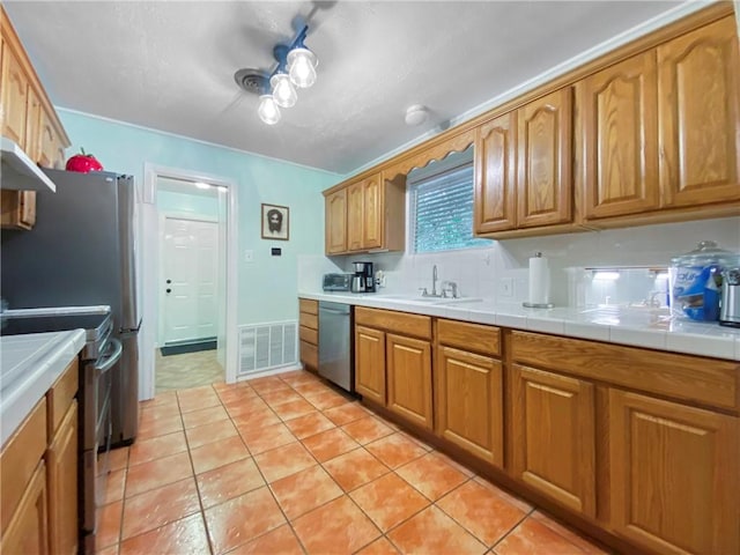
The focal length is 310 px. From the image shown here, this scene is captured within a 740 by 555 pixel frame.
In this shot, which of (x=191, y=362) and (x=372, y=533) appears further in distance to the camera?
(x=191, y=362)

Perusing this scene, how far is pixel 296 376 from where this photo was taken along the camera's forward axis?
320cm

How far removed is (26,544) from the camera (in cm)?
64

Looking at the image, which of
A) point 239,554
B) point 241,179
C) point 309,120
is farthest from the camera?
point 241,179

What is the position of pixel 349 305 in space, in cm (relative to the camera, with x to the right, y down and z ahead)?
(-17, 24, 255)

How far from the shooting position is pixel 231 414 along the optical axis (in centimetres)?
235

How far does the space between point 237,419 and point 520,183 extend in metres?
2.49

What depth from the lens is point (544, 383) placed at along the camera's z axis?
1.33 meters

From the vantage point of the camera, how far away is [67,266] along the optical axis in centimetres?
167

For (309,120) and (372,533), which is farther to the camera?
(309,120)

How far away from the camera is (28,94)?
5.33 ft

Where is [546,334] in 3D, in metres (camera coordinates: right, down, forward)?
(0.76, 0.25, 1.32)

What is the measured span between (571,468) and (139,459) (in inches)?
88.1

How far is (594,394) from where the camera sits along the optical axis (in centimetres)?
118

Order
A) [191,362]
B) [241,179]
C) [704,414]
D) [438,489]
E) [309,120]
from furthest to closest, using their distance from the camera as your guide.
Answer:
[191,362] → [241,179] → [309,120] → [438,489] → [704,414]

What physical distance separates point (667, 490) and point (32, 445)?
1.82 metres

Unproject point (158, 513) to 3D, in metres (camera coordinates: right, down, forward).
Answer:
(-0.94, 1.06, 1.37)

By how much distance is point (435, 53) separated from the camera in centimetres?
170

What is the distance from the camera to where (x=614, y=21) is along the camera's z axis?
1.48 metres

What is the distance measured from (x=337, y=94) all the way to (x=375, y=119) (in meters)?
0.45

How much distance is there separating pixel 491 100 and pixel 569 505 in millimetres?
2346

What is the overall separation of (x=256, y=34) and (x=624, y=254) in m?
2.24

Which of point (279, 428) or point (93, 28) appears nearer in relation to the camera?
point (93, 28)
